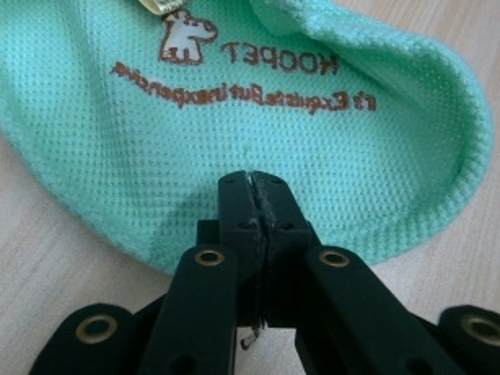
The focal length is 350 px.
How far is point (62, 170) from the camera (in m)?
0.110
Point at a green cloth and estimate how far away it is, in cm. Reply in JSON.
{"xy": [284, 88], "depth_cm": 12.8}
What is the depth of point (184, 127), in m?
0.106
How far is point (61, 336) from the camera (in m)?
0.054
